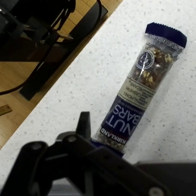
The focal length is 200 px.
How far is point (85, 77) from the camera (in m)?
0.229
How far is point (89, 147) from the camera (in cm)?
10.8
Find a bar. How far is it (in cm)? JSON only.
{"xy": [137, 98], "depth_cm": 21.0}
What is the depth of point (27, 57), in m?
0.598
